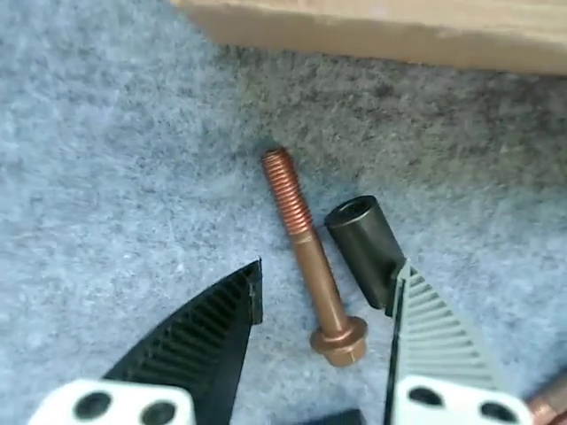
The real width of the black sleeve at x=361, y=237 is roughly 1.6cm.
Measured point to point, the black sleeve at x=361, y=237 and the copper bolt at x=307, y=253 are 1.7cm apart.
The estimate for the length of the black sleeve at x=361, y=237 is 3.0cm.
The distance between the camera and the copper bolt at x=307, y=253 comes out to 12.2cm.
